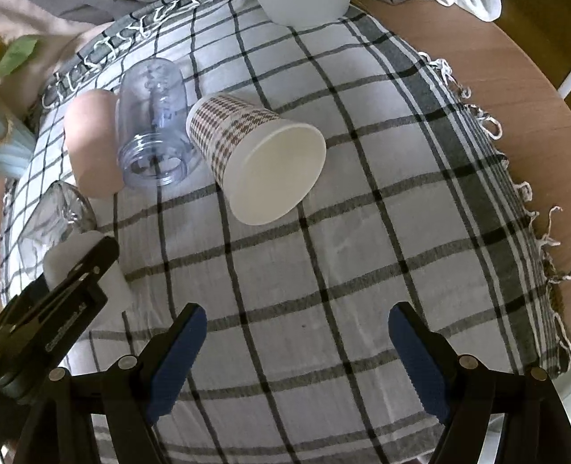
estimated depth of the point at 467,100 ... 7.5 inches
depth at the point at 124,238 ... 8.8 inches
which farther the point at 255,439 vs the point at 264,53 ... the point at 264,53
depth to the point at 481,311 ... 5.9 inches
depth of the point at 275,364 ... 6.8 inches
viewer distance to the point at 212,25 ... 11.4 inches
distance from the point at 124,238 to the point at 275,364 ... 6.8 inches
